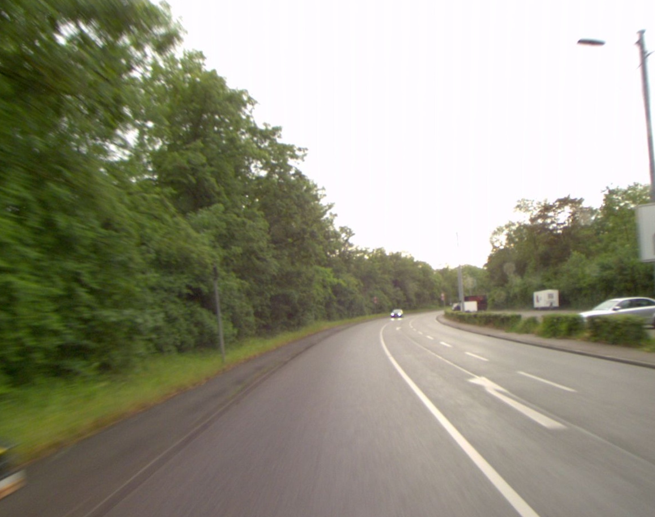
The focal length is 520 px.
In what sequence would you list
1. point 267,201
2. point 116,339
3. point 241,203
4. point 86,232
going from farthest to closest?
point 267,201, point 241,203, point 116,339, point 86,232

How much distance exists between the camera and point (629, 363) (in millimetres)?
12776

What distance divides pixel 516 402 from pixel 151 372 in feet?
33.8

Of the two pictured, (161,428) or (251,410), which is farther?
(251,410)

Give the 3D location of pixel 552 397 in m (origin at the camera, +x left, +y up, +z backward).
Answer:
(-4.04, -2.48, -8.90)

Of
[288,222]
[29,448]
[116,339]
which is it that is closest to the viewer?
[29,448]

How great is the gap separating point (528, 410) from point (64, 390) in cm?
898

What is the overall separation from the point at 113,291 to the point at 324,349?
1146 centimetres

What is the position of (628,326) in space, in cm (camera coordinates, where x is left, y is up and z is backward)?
(-907, -208, -1514)

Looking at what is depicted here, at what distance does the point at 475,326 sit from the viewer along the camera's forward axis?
117ft

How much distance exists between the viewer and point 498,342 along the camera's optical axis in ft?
74.1

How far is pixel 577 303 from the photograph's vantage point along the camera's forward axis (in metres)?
69.0

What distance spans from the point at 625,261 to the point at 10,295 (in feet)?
170

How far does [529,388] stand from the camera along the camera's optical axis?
32.7 ft

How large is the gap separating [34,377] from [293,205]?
24.1 metres

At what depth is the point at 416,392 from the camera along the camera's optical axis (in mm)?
9938

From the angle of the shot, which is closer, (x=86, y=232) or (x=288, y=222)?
(x=86, y=232)

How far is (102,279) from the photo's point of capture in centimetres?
1193

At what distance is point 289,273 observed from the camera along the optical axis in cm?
3443

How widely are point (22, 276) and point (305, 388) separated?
574cm

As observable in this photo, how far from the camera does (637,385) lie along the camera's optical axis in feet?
32.1

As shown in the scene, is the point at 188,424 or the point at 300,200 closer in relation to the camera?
the point at 188,424

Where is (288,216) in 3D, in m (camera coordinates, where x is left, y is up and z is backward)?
(2.26, 2.37, -31.03)
